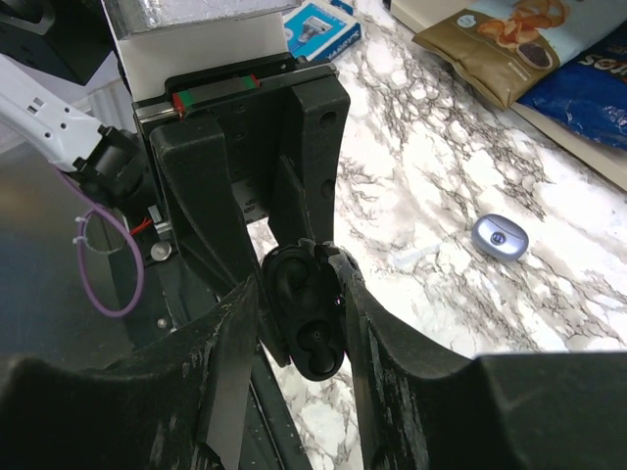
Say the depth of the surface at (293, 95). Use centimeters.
13.8cm.

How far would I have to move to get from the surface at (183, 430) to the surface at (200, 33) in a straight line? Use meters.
0.113m.

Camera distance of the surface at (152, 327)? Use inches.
19.5in.

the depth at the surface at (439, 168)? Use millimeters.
522mm.

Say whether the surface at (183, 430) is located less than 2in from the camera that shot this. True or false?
False.

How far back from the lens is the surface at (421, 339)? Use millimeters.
88mm.

